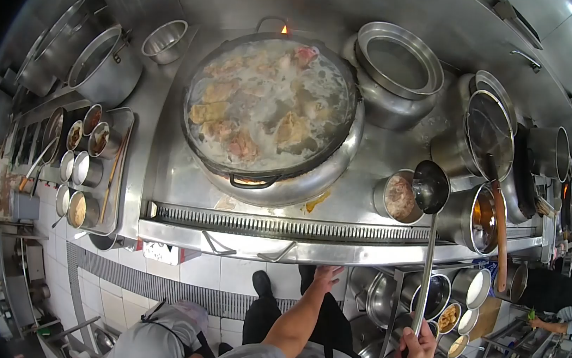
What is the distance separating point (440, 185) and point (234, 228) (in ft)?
1.965

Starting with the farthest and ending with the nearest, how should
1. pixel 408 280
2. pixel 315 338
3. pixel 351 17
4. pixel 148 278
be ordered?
1. pixel 148 278
2. pixel 351 17
3. pixel 408 280
4. pixel 315 338

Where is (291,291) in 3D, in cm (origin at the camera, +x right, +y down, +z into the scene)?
(2.6, 71.0, 124.0)

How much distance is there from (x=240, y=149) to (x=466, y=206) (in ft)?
2.117

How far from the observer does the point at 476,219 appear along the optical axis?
20.30 inches

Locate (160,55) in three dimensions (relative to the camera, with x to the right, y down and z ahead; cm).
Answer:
(-47.1, -46.4, 61.2)

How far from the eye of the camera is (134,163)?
1.886ft

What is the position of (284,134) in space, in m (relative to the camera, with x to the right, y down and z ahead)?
(-0.003, -0.100, 0.479)

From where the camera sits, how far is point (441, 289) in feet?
1.607

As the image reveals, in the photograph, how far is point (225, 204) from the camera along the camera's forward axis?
24.73 inches

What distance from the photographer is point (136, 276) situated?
1201mm

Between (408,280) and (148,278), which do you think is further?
(148,278)

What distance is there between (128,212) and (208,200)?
27.4 cm

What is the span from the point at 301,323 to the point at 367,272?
0.690 metres

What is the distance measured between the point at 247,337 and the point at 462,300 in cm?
78.0

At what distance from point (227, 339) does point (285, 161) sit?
1.355 m

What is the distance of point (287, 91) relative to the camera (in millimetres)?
513

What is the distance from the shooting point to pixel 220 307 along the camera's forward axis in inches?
48.95

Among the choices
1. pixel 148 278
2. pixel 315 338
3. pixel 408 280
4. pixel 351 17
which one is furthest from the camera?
pixel 148 278

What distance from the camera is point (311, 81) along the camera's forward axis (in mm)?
518

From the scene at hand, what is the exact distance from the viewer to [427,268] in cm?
35.9

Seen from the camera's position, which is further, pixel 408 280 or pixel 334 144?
pixel 408 280

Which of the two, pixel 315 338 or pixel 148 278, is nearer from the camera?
pixel 315 338
